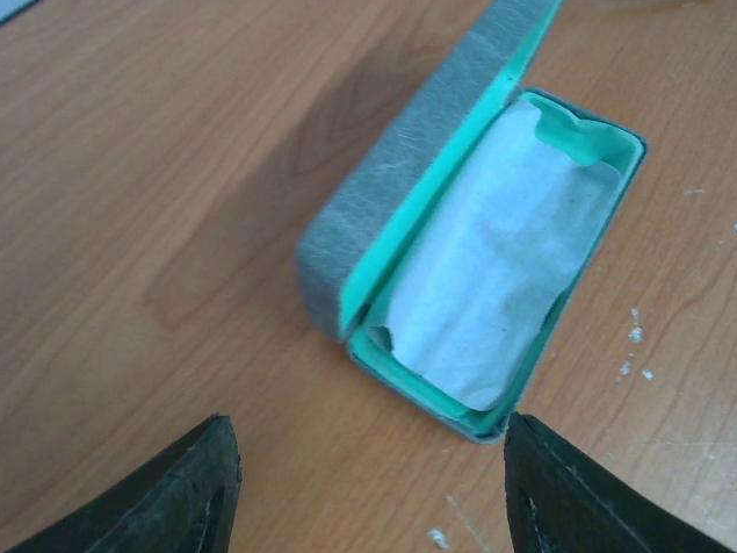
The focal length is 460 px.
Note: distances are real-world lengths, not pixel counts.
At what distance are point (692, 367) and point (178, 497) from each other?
0.20 meters

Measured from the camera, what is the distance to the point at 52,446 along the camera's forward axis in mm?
169

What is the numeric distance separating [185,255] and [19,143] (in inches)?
4.38

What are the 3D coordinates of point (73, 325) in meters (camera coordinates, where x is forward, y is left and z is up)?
(0.188, 0.124, -0.021)

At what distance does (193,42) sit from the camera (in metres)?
0.25

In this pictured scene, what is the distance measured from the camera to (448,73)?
135mm

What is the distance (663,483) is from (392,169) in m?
0.16

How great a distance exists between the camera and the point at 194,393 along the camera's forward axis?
17.8 cm

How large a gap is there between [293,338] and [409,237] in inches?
2.48

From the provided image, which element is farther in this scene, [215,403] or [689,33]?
[689,33]

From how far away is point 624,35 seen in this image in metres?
0.26

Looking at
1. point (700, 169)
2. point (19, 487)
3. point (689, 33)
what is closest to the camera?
point (19, 487)

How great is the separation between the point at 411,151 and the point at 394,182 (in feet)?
0.04

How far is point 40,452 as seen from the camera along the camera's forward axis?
168 millimetres

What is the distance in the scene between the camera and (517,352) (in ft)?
0.58

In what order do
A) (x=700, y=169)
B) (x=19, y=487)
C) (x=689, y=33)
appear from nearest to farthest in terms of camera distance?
(x=19, y=487) → (x=700, y=169) → (x=689, y=33)

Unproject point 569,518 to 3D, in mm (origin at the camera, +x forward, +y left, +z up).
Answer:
(71, -32, -38)

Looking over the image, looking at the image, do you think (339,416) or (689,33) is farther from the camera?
(689,33)

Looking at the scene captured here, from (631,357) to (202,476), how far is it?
17.5cm

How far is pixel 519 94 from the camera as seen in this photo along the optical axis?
0.720ft

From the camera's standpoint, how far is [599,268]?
20.3 cm

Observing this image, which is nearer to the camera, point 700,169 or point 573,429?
point 573,429

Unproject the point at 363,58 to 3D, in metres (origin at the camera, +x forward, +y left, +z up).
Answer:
(0.250, 0.003, 0.120)
